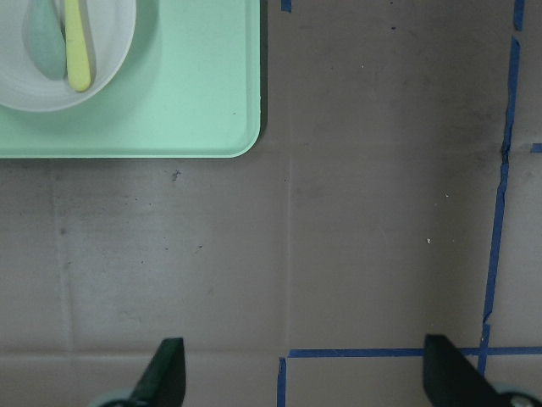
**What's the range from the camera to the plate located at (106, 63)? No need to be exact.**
around 40 cm

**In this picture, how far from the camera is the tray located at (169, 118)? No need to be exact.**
around 41 cm

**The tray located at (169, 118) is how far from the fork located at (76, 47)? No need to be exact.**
around 11 cm

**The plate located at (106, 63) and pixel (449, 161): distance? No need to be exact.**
around 37 cm

